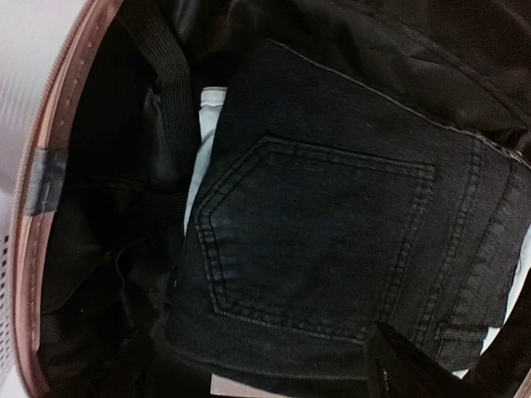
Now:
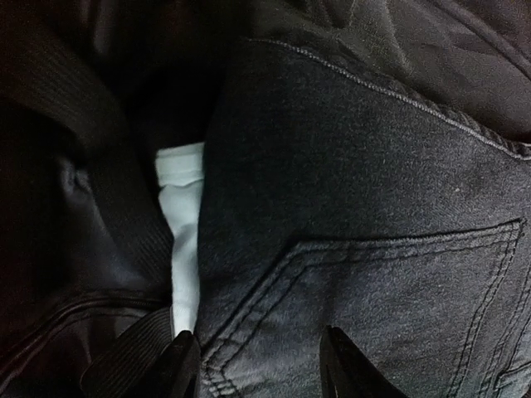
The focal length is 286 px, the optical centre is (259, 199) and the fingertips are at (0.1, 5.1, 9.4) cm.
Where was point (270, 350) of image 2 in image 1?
[242, 207]
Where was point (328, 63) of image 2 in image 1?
[294, 51]
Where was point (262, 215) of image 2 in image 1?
[249, 118]
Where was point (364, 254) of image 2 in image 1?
[304, 153]
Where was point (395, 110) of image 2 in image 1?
[329, 77]
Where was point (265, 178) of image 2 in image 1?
[254, 100]
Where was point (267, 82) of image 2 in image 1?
[265, 59]
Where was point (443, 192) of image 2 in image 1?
[357, 124]
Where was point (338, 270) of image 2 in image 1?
[289, 160]
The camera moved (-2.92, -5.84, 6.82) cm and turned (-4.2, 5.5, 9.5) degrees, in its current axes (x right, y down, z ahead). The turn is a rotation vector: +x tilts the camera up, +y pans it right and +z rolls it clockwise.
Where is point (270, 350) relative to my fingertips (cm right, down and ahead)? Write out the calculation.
Match in image 1: (242, 207)
Lens distortion: too large to triangulate
Depth by eye ~ 9.0 cm
Right of the camera ~ 0.4 cm
Down from the camera ~ 5.2 cm
From the fingertips = (right, down, depth) - fingertips = (0.4, 5.2, 9.0) - (0.1, 5.1, 9.4) = (0.3, 0.1, -0.4) cm
Between the fingers? yes
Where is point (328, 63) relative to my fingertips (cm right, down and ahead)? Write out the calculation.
Match in image 1: (294, 51)
Lens distortion: large, but it has little effect on this depth
With the camera's turn undone = (294, 51) rotated by (4.2, -5.5, -9.5) degrees = (240, 22)
Parallax in x = 240 - 328 = -88 px
Pixels from centre = 240 - 259 = -19 px
Depth = (focal length * move right - pixels from centre * move ahead) / parallax = (286 * (-2.92) - (-19) * 6.82) / (-88) = (-835.12 - (-129.58)) / (-88) = -705.54 / (-88) = 8.0 cm
Right of the camera ~ 2.2 cm
Down from the camera ~ -4.2 cm
From the fingertips = (right, down, depth) - fingertips = (2.2, -4.2, 8.0) - (0.1, 5.1, 9.4) = (2.1, -9.3, -1.4) cm
Between the fingers? no
